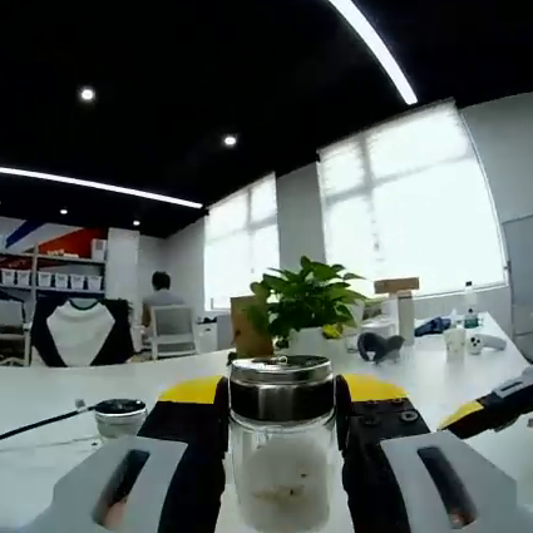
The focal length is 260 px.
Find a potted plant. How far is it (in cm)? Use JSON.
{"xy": [302, 307], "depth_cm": 84.0}
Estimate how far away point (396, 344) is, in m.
0.699
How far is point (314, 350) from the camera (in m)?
0.801
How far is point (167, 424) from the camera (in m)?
0.064
